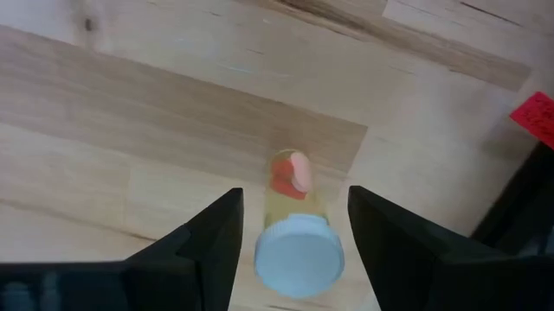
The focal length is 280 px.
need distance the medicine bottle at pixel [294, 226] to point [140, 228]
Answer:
Best guess: 12.6 cm.
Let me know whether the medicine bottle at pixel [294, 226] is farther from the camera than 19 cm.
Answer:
no
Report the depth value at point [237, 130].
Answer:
That's 13.6 cm.
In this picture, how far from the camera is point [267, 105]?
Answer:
Estimated at 13.0 cm.
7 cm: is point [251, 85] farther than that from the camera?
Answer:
yes
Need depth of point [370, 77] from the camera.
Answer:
Roughly 12.2 cm.
